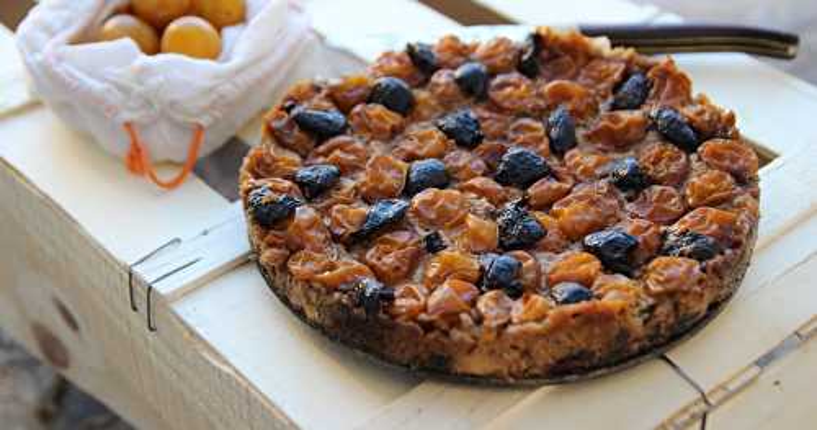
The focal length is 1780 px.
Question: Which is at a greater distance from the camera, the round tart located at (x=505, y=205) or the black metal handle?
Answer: the black metal handle

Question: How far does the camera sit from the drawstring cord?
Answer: about 943 mm

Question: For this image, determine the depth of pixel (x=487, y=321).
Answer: about 775 mm

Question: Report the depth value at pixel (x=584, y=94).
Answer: about 903 mm

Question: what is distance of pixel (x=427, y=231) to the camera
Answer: about 837 mm

